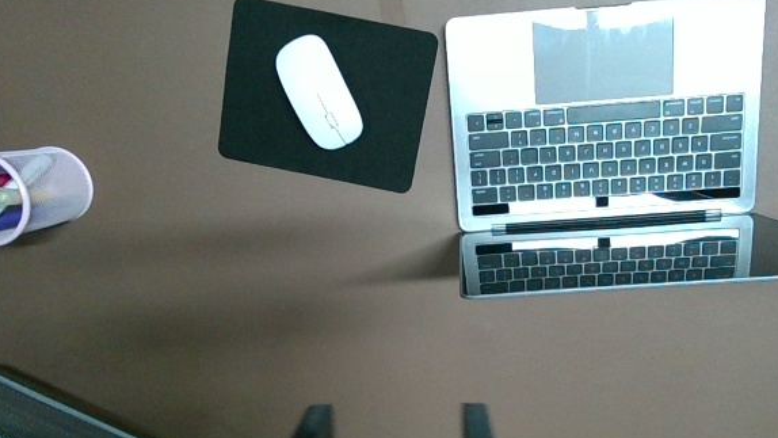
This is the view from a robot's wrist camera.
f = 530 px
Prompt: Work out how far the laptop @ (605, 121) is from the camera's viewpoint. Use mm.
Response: 518 mm

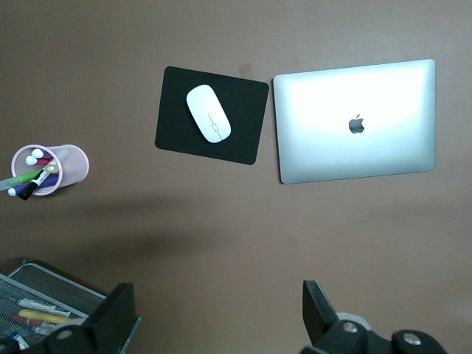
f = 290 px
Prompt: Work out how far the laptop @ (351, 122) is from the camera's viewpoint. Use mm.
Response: 547 mm

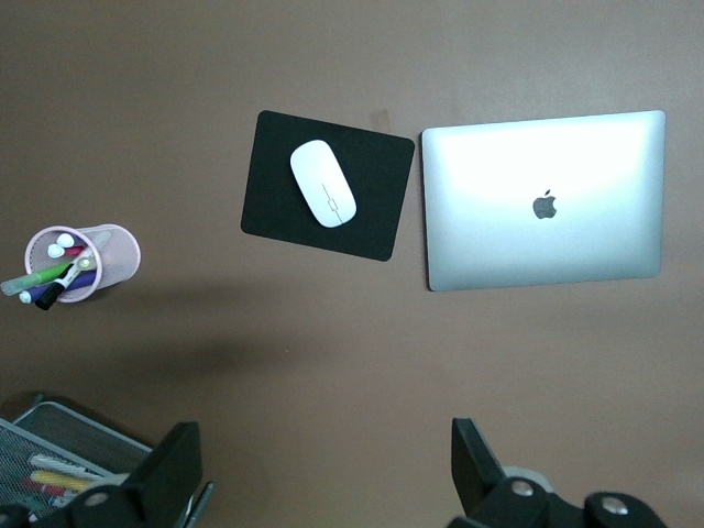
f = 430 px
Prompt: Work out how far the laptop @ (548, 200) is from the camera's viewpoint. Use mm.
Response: 544 mm

